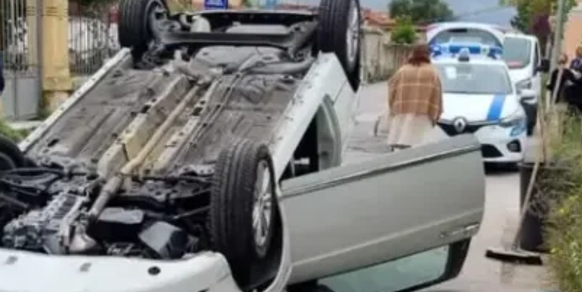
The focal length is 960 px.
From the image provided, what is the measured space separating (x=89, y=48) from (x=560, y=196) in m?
13.2

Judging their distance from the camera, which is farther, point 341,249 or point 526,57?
point 526,57

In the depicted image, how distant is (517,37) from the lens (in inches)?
917

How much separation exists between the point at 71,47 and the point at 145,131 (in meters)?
13.6

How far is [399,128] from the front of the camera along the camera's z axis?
11.1 metres

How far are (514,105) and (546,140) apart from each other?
4.40m

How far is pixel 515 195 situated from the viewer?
11.2 metres

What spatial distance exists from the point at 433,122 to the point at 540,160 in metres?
3.26

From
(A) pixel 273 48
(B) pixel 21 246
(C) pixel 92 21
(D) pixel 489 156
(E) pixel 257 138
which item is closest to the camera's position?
(B) pixel 21 246

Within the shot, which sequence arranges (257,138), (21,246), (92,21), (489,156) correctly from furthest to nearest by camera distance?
(92,21), (489,156), (257,138), (21,246)

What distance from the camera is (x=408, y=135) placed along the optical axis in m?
11.0

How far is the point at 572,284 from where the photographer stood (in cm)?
592

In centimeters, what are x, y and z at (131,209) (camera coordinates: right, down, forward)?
(-81, 32, 485)

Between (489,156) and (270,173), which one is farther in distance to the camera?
(489,156)

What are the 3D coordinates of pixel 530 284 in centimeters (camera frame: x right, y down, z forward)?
(172, 100, 701)

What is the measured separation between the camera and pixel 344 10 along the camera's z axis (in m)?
6.80

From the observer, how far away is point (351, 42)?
275 inches

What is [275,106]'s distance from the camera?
19.6 ft

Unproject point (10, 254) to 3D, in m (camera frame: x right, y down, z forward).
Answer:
(-1.35, 0.52, 4.54)

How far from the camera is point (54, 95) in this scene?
56.7 ft

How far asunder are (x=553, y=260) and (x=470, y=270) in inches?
29.3

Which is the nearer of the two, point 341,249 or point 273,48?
point 341,249

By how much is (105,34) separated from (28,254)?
1535 centimetres
